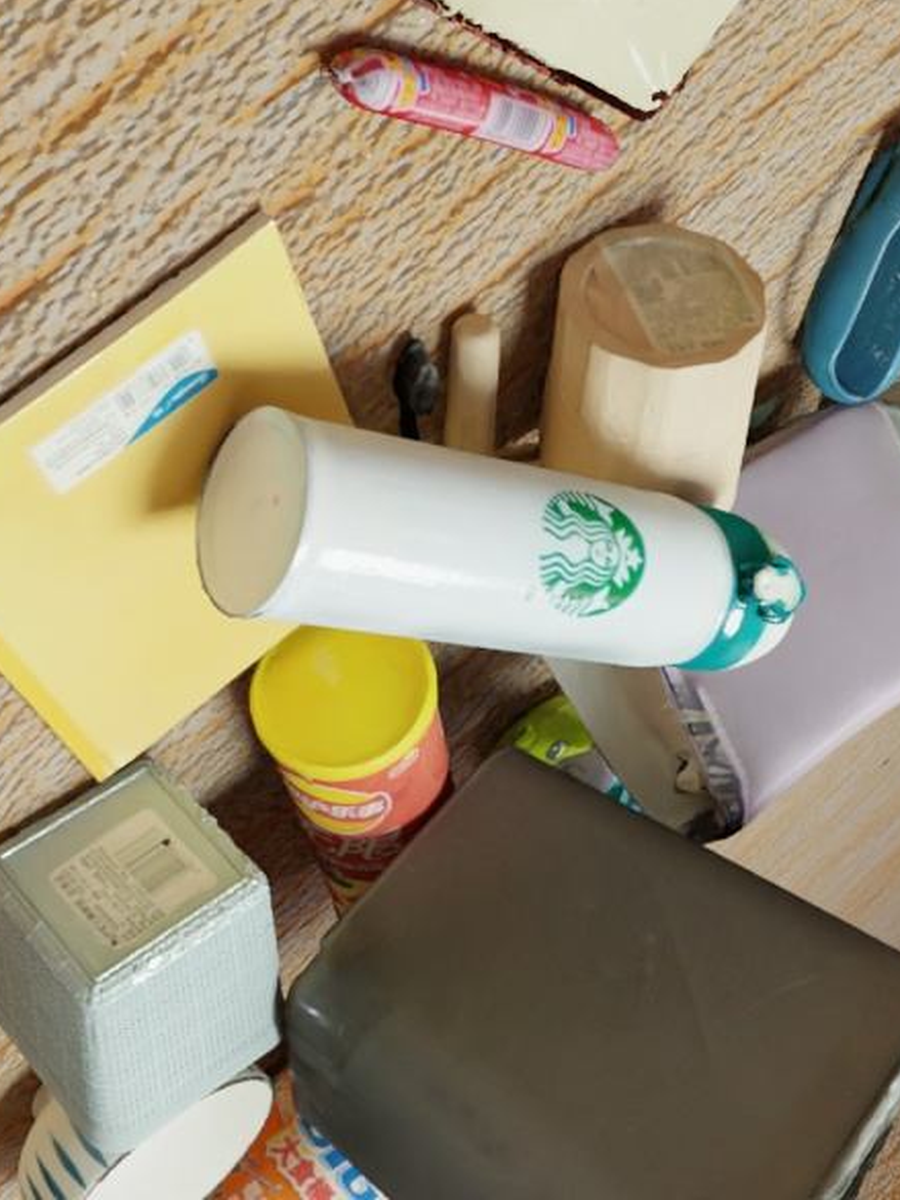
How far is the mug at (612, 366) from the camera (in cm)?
72.3
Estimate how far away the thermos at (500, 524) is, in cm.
65.1
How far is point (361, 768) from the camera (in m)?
0.769
